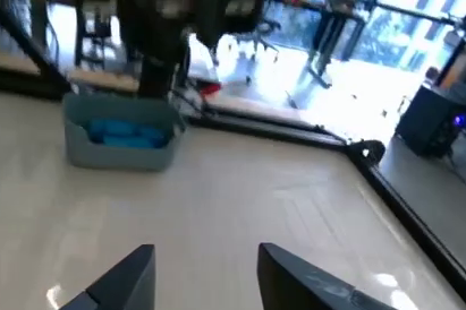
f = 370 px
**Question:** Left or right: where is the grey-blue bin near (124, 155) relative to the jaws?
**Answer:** left

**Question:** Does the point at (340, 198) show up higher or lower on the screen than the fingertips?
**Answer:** higher

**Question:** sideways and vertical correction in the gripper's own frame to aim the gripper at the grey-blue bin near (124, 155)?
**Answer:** 8.1 centimeters to the left, 5.4 centimeters down

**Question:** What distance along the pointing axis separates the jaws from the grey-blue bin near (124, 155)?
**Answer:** ~35.3 centimeters

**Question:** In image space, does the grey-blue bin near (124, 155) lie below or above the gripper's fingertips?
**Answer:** above

